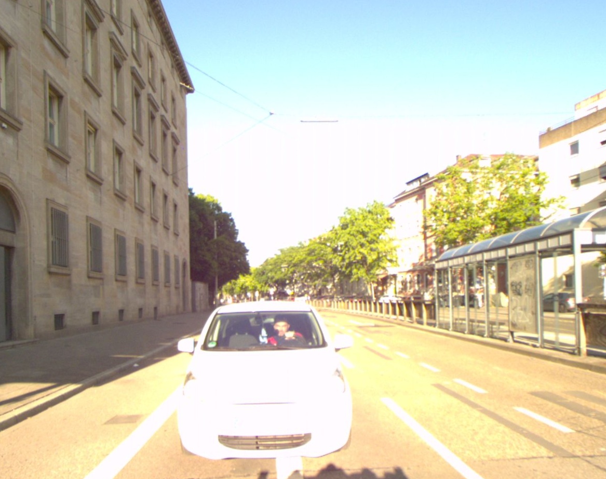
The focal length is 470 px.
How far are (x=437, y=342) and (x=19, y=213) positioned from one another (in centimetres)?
1329

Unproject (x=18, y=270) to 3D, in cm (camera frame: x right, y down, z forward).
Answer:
(-853, 96, 1351)

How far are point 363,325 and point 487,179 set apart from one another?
2646 centimetres

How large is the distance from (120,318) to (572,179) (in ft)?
127

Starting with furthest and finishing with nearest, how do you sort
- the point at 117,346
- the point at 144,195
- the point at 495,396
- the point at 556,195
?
the point at 556,195 > the point at 144,195 > the point at 117,346 > the point at 495,396

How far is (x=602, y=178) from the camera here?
1575 inches

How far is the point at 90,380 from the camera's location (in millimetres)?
8866

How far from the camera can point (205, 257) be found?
5031 cm

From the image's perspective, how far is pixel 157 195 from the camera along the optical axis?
30269 mm

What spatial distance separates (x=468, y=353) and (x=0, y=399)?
10.5 meters

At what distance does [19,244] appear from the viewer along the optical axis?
13574 mm

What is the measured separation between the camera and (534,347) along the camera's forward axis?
477 inches

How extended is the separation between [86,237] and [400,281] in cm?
5718

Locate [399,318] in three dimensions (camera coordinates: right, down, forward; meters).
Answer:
(4.73, 4.06, 23.87)

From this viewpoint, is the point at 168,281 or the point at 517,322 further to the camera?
the point at 168,281

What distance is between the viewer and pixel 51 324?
14849mm

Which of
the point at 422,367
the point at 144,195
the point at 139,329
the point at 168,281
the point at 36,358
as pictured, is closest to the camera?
the point at 422,367

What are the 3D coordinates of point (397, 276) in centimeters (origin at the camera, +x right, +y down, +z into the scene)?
(1369, 580, 7124)

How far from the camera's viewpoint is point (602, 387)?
7.76 metres

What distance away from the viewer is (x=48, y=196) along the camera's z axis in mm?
15424

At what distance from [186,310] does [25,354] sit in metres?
26.9

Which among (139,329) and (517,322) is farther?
(139,329)

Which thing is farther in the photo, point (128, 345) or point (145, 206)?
point (145, 206)
